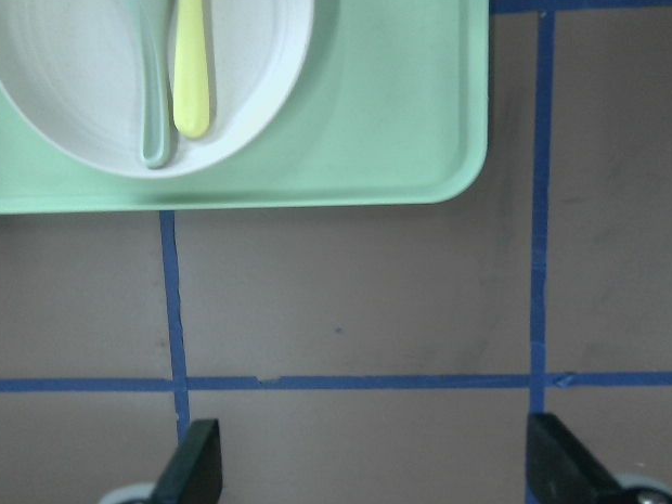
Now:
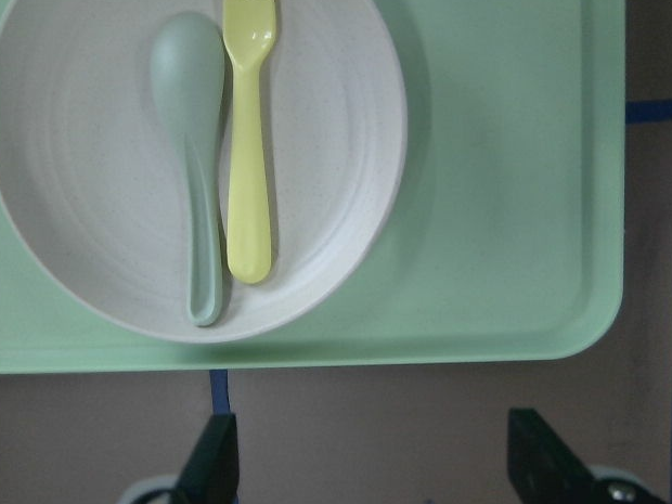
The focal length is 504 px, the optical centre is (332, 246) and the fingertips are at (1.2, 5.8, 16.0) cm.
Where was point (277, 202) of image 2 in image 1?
[214, 71]
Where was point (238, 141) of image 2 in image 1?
[183, 16]
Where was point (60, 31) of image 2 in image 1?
out of view
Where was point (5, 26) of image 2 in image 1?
out of view
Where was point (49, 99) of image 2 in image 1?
out of view
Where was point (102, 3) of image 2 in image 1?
out of view
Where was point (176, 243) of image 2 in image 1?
[132, 104]
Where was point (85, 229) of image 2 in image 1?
[56, 90]
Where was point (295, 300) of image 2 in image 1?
[226, 145]
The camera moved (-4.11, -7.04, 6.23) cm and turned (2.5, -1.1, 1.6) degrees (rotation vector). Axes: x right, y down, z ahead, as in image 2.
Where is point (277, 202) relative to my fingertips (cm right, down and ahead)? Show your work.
Match in image 1: (214, 71)
Lens distortion: small
Without the rotation = (214, 71) rotated by (-2.5, 1.1, -1.6) degrees = (221, 99)
Disparity in y = 99 - 202 = -103 px
Pixels from centre = 99 - 246 = -147 px
Depth = (focal length × move down - pixels from centre × move ahead) / disparity = (504 × (-7.04) - (-147) × 6.23) / (-103) = (-3548.16 - (-915.81)) / (-103) = -2632.35 / (-103) = 25.6 cm
Right of the camera = (x - centre x) × depth / focal length = (277 - 332) × 25.6 / 504 = -2.8 cm
Down from the camera = (y - centre y) × depth / focal length = (202 - 246) × 25.6 / 504 = -2.2 cm
From the fingertips = (right, down, depth) - fingertips = (-2.8, -2.2, 25.6) - (1.2, 5.8, 16.0) = (-4.0, -8.0, 9.6) cm
If I closed now, would that point be between the fingertips? no
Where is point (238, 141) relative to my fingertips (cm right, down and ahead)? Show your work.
Match in image 1: (183, 16)
Lens distortion: small
Without the rotation = (183, 16) rotated by (-2.5, 1.1, -1.6) degrees = (190, 47)
Disparity in y = 47 - 141 = -94 px
Pixels from centre = 47 - 246 = -199 px
Depth = (focal length × move down - pixels from centre × move ahead) / disparity = (504 × (-7.04) - (-199) × 6.23) / (-94) = (-3548.16 - (-1239.77)) / (-94) = -2308.39 / (-94) = 24.6 cm
Right of the camera = (x - centre x) × depth / focal length = (238 - 332) × 24.6 / 504 = -4.6 cm
Down from the camera = (y - centre y) × depth / focal length = (141 - 246) × 24.6 / 504 = -5.1 cm
From the fingertips = (right, down, depth) - fingertips = (-4.6, -5.1, 24.6) - (1.2, 5.8, 16.0) = (-5.8, -10.9, 8.6) cm
If I closed now, would that point be between the fingertips? no
